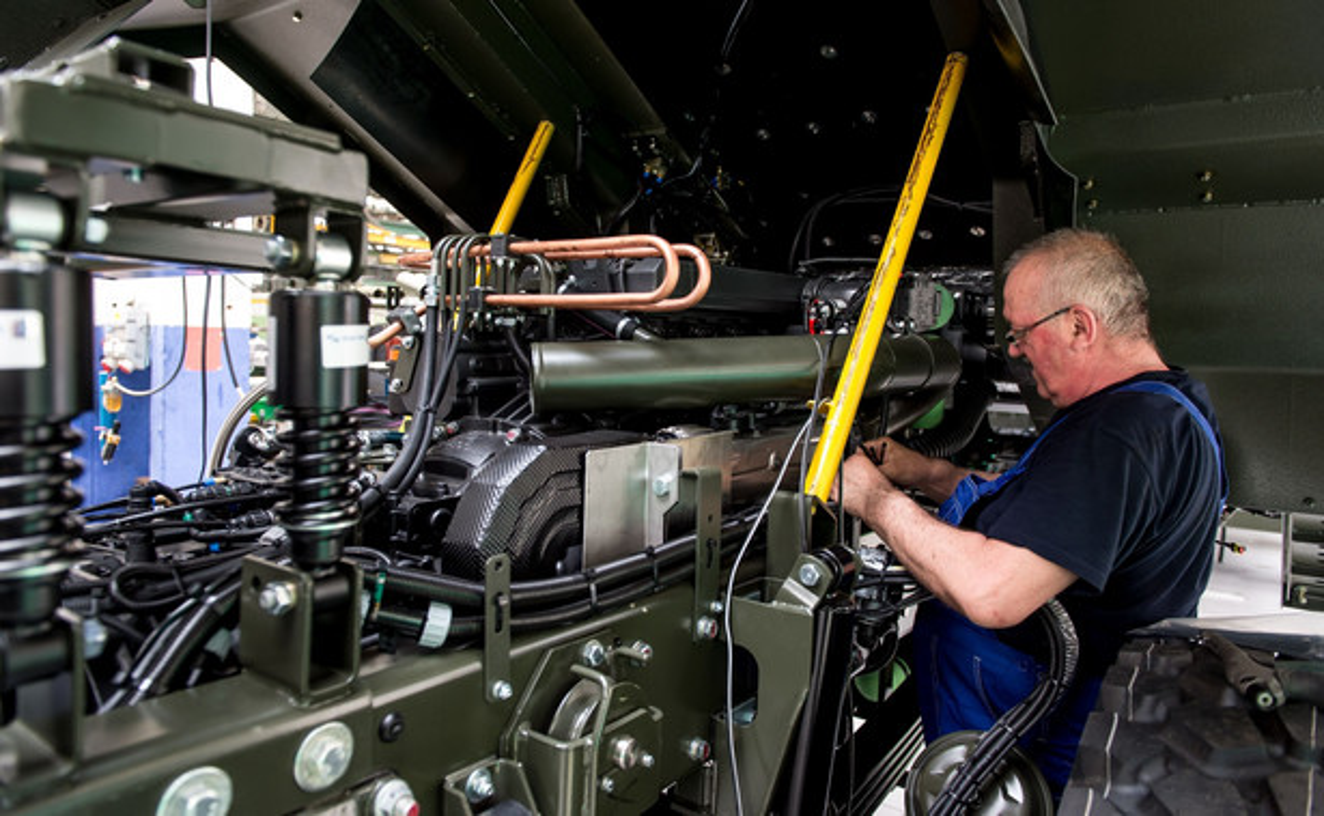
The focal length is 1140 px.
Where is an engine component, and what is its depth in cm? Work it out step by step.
Position in the image: (722, 371)
Edges: (537, 380), (959, 362)
Apparent size = √((959 − 537)² + (380 − 362)²) = 422 px
True size ≈ 79.5 cm
Depth = focal length × true size ÷ apparent size = 1140 × 79.5 ÷ 422 = 214.8 cm
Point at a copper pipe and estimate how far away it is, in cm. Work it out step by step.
Position in the image: (593, 252)
Edges: (369, 339), (709, 265)
Apparent size = √((709 − 369)² + (339 − 265)²) = 348 px
True size ≈ 59.2 cm
Depth = focal length × true size ÷ apparent size = 1140 × 59.2 ÷ 348 = 193.9 cm
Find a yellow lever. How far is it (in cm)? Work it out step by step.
Position in the image: (883, 287)
Edges: (814, 494), (961, 54)
Apparent size = √((961 − 814)² + (494 − 54)²) = 464 px
True size ≈ 94.3 cm
Depth = focal length × true size ÷ apparent size = 1140 × 94.3 ÷ 464 = 231.7 cm
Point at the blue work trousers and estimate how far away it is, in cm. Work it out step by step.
Position in the image: (991, 690)
Edges: (913, 638), (1077, 746)
Apparent size = √((1077 − 913)² + (746 − 638)²) = 196 px
True size ≈ 42.0 cm
Depth = focal length × true size ÷ apparent size = 1140 × 42.0 ÷ 196 = 244.3 cm
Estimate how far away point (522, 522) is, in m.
1.80
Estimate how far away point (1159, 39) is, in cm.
205.2
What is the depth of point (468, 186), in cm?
305.7
